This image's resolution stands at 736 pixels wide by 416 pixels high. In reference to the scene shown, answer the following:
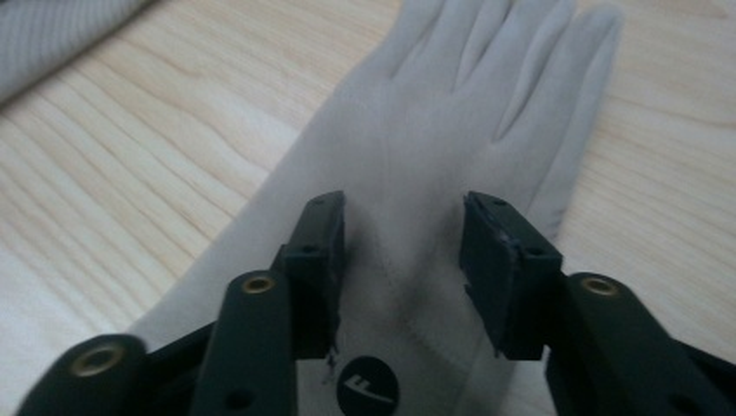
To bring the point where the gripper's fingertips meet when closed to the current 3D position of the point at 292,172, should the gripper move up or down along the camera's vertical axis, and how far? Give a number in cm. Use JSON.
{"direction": "up", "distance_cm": 1.8}

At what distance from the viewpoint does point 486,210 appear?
0.270 feet

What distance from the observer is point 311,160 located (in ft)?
0.375

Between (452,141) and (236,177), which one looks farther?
(236,177)

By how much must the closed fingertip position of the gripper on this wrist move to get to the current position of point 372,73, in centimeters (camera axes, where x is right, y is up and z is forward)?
(-0.7, 5.5, 2.3)

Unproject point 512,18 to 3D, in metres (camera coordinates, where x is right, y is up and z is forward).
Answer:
(0.060, 0.078, 0.155)

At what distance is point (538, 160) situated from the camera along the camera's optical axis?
10.4cm

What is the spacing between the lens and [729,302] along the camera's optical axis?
10.9cm

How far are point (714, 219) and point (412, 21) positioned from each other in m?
0.129

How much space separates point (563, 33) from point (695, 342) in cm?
10.7

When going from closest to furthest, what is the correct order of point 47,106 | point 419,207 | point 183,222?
point 419,207
point 183,222
point 47,106

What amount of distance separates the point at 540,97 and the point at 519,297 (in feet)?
0.238

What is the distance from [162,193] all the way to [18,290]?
4.7 centimetres

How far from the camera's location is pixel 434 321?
85 millimetres

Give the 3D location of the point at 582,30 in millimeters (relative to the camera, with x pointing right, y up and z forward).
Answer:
(82, 68, 143)

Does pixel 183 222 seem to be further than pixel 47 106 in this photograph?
No

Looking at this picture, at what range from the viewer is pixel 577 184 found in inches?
4.98

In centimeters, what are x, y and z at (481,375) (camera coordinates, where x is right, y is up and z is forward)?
(2.4, -3.6, 8.0)

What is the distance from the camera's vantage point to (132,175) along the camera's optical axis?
12.7 centimetres

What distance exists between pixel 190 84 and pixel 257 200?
61mm

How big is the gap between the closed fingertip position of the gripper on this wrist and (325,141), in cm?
3.5

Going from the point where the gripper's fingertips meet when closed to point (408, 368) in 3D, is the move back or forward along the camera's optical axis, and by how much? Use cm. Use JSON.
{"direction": "back", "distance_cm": 3.2}

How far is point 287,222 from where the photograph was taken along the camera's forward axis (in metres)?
0.105

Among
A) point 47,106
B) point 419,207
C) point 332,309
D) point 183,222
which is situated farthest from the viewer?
point 47,106

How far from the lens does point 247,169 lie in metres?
0.128

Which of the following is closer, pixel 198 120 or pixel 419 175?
pixel 419 175
